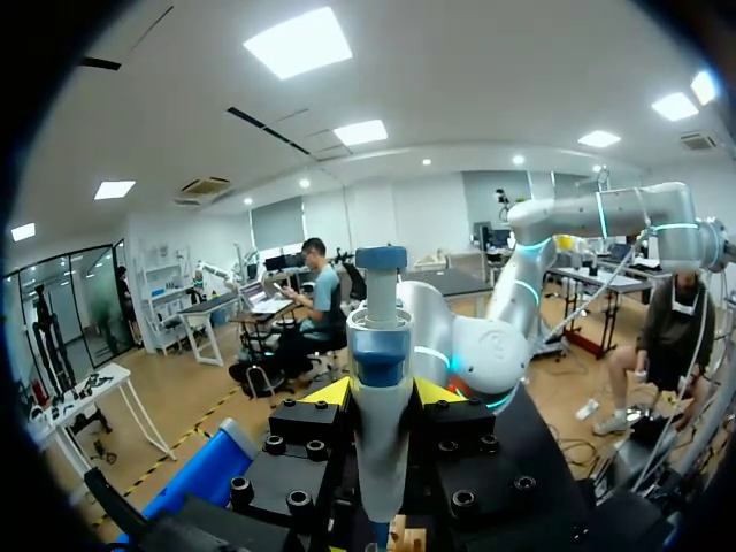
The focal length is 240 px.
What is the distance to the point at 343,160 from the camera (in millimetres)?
3450

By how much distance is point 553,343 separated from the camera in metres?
1.897

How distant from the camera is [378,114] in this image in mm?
2236

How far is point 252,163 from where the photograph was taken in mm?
2865

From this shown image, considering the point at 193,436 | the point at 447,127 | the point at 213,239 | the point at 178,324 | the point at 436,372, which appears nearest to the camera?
the point at 436,372

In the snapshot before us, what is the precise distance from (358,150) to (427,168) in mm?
1745

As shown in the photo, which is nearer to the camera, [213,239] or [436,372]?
[436,372]

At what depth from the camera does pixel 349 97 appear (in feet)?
5.869

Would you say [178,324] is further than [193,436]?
Yes

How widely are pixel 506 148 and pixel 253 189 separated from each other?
4.426 metres

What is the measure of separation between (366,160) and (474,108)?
2.006 meters

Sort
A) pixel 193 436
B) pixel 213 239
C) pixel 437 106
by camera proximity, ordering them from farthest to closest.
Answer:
pixel 213 239 > pixel 437 106 > pixel 193 436

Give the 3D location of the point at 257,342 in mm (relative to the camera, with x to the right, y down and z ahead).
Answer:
(-1338, 595, 2391)

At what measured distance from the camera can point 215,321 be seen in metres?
4.099

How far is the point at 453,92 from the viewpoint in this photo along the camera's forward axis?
177.2cm

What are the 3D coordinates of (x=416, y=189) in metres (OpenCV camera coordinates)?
(0.802, -2.120, 4.926)

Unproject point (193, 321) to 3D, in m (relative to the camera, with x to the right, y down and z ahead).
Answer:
(-2.840, 0.516, 2.924)

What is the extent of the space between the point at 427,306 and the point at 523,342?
0.455 feet

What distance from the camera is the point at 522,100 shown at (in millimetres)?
1710

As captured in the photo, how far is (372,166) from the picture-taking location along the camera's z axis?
157.25 inches

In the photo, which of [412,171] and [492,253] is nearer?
[492,253]

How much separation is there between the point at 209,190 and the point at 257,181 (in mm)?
896

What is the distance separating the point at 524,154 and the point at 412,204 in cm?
260.0
